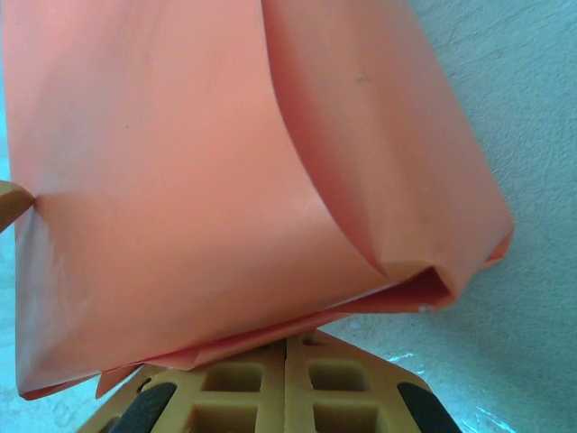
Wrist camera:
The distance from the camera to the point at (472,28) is 9.8 cm.
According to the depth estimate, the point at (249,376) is 7.2 cm from the camera.
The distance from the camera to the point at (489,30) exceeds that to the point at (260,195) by 3.2 cm.
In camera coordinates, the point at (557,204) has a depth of 8.4 cm.
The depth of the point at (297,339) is 8.1 cm.
